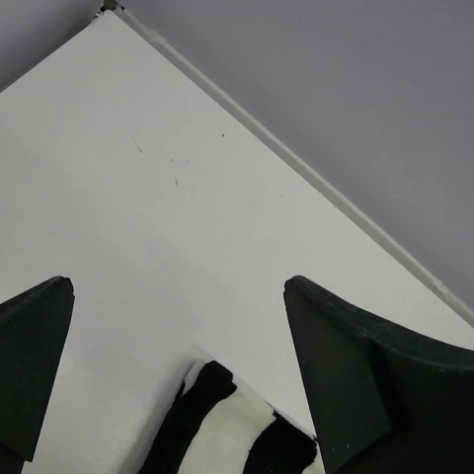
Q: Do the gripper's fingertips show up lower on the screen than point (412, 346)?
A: No.
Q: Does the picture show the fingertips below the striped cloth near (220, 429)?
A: No.
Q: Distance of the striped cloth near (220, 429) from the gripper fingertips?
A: Close to 24.0 cm.
